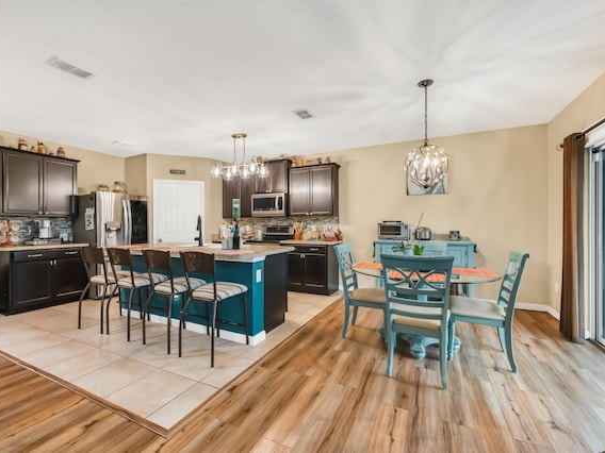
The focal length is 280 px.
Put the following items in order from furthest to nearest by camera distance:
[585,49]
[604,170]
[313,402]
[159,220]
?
[159,220]
[604,170]
[585,49]
[313,402]

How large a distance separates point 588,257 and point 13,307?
713 cm

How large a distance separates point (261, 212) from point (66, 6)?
163 inches

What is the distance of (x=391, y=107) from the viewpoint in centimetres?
348

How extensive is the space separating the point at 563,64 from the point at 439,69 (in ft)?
3.56

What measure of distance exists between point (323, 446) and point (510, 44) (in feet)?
10.3

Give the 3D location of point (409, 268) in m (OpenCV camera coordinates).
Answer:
(0.80, 0.32, 2.14)

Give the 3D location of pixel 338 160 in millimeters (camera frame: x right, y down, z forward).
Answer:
(677, -1274, 5422)

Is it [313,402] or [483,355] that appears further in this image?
[483,355]

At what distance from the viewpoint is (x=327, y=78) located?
2.78 metres

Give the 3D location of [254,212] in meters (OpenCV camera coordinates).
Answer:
(-1.01, -0.30, 5.84)

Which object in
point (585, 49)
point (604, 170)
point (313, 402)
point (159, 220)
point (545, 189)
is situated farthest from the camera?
point (159, 220)

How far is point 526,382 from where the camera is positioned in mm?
2225

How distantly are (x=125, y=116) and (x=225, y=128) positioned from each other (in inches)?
50.4

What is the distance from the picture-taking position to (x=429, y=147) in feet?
10.3

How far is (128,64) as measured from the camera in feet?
8.24

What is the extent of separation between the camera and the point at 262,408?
1.91 m

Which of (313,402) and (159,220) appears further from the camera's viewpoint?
(159,220)

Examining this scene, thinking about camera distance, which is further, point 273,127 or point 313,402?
point 273,127

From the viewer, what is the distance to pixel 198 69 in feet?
8.58

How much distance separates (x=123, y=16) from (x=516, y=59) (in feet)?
10.2

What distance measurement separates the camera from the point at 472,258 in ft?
13.6

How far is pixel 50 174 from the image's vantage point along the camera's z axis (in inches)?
178
